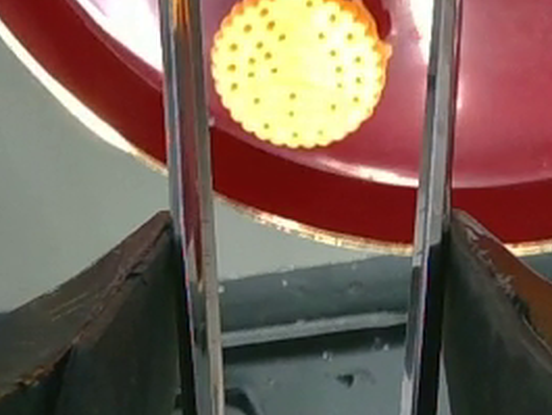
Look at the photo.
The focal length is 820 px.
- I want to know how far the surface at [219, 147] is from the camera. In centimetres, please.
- 25.7 cm.
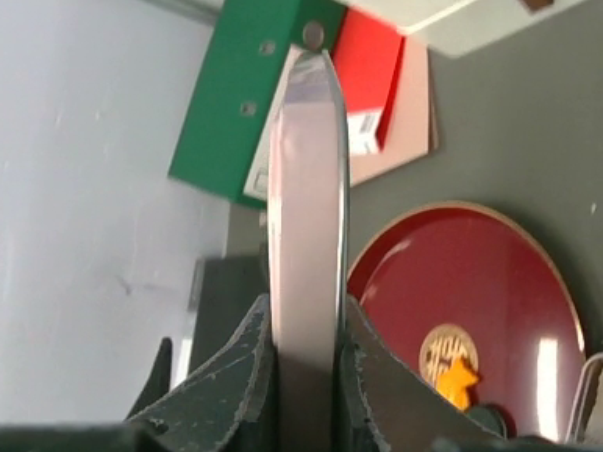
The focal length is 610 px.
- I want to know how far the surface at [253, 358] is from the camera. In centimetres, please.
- 10.1 cm.
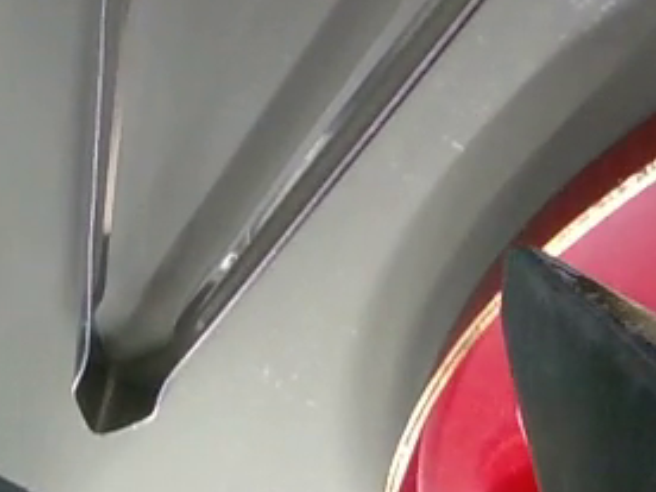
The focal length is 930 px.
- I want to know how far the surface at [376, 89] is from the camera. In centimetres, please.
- 19.1 cm.
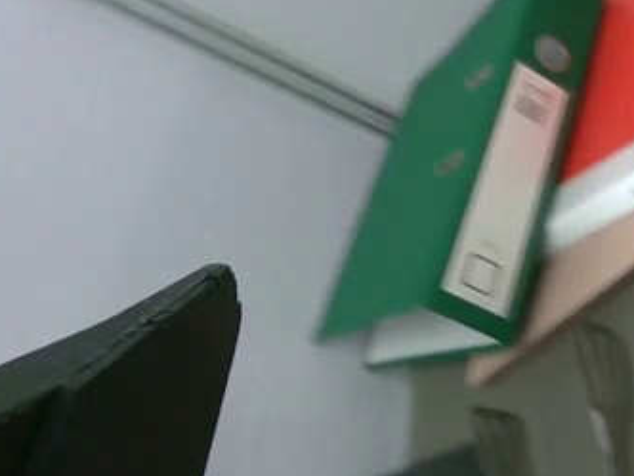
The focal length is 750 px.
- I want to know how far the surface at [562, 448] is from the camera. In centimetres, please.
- 46.0 cm.
